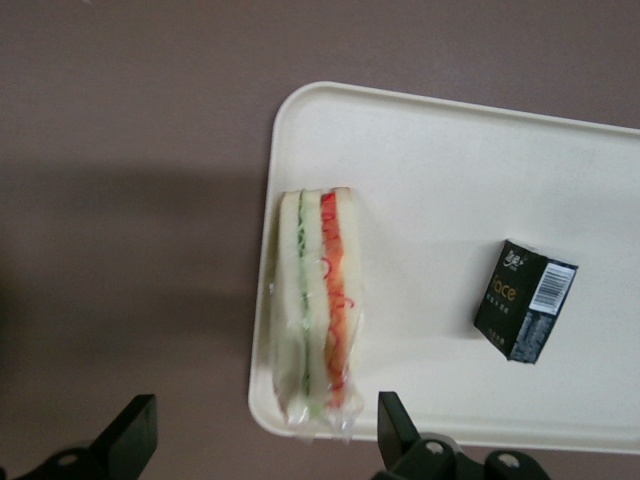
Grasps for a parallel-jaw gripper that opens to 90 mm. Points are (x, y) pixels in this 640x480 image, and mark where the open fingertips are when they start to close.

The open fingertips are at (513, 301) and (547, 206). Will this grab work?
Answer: No

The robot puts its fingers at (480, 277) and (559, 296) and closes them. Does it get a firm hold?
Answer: Yes

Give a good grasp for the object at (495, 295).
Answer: [[472, 335], [560, 256]]

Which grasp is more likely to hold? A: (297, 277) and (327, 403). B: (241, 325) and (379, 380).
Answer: B

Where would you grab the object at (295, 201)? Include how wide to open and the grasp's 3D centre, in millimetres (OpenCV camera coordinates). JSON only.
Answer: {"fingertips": [[258, 309], [375, 311]], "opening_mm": 68, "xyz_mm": [-3, 38, 223]}

